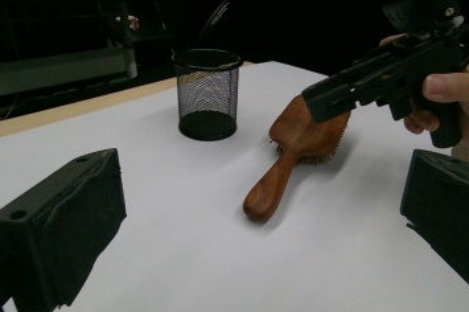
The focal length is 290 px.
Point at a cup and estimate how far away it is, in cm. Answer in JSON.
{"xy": [208, 93], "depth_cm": 34.8}
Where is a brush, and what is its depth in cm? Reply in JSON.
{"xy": [291, 155], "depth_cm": 31.3}
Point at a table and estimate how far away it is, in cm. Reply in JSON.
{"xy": [163, 251], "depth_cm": 23.5}
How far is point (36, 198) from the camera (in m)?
0.06
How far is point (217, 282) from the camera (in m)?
0.21
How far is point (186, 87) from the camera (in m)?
0.35
